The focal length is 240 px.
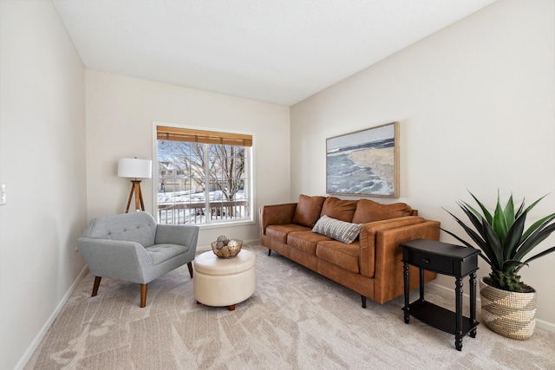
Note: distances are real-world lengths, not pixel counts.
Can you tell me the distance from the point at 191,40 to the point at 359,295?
3199 millimetres

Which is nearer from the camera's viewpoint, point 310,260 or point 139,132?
point 310,260

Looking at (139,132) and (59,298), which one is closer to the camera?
(59,298)

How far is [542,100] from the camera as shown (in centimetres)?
186

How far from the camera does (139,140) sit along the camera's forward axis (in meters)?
3.58

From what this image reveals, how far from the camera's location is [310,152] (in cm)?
431

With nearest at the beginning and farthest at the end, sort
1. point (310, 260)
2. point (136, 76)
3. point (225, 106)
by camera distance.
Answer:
1. point (310, 260)
2. point (136, 76)
3. point (225, 106)

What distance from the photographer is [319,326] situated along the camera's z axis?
1.91 m

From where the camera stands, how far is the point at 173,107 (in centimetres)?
381

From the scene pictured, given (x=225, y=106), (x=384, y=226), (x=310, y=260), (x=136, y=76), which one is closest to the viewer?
(x=384, y=226)

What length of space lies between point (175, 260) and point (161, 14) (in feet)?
7.84

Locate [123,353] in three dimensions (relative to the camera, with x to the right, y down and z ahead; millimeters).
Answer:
(-1030, 1126, 1624)

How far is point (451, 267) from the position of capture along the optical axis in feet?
5.56

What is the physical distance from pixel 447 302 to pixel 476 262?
0.71m

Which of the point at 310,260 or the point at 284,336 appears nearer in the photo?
the point at 284,336

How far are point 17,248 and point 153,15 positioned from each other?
7.01 feet

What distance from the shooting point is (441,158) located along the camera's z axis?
98.0 inches

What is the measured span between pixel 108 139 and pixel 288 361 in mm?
3515

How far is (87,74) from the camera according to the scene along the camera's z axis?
326 cm

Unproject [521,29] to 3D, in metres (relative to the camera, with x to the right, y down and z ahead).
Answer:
(1.97, -1.26, 1.96)

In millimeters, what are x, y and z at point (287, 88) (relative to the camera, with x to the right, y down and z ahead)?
(162, -1563, 3941)

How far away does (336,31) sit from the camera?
2459 mm

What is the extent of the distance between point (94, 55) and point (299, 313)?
3.69 metres
